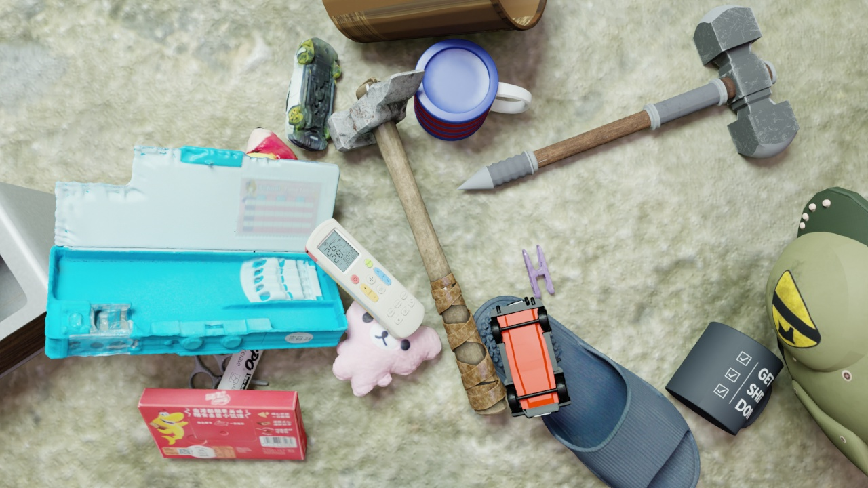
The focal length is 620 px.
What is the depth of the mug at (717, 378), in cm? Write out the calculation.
Edge pixels: (689, 351), (767, 403)
Real size ≈ 8.8 cm
Size in the image = √((767 - 689)² + (403 - 351)²) = 94 px
Depth = focal length × real size / size in the image = 620 × 8.8 / 94 = 58.0 cm
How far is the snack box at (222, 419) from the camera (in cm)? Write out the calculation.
Edge pixels: (145, 423), (304, 425)
Real size ≈ 14.3 cm
Size in the image = √((304 - 145)² + (425 - 423)²) = 159 px
Depth = focal length × real size / size in the image = 620 × 14.3 / 159 = 55.8 cm
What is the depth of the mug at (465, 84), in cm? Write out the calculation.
Edge pixels: (414, 95), (531, 95)
Real size ≈ 11.0 cm
Size in the image = 531 - 414 = 117 px
Depth = focal length × real size / size in the image = 620 × 11.0 / 117 = 58.3 cm
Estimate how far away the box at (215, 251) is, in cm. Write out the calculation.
Edge pixels: (48, 285), (338, 287)
Real size ≈ 24.4 cm
Size in the image = √((338 - 48)² + (287 - 285)²) = 290 px
Depth = focal length × real size / size in the image = 620 × 24.4 / 290 = 52.2 cm
